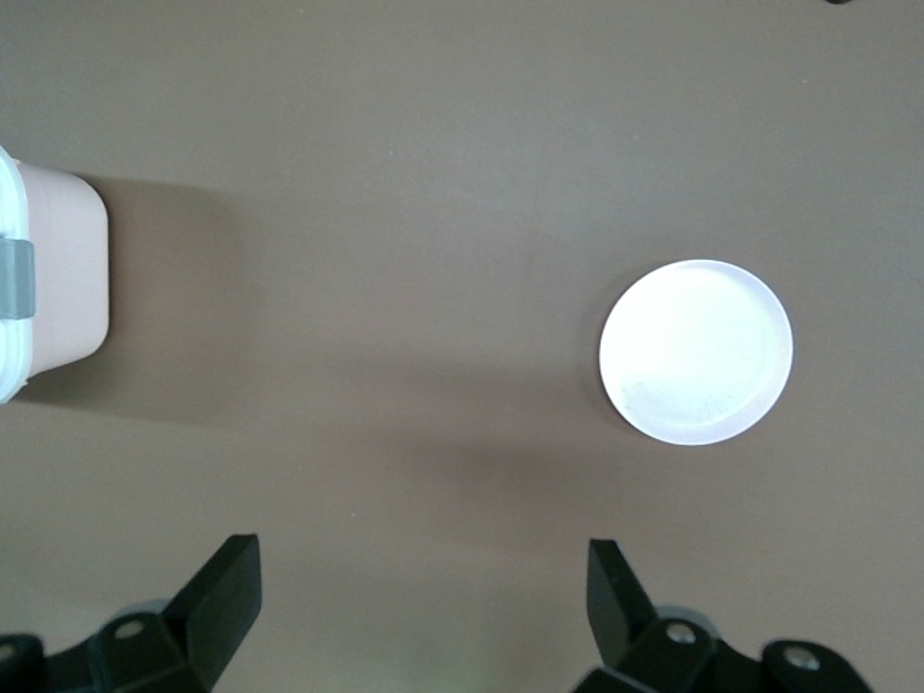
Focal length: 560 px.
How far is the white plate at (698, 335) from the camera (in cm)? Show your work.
Physical size ≈ 18.8 cm
Edges: (599, 352), (791, 352)
Size in pixels = 791 - 599 = 192 px
Depth = focal length × physical size / size in pixels = 560 × 18.8 / 192 = 54.8 cm
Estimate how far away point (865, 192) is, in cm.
52.6
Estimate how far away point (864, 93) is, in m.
0.51
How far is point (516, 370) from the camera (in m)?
0.58
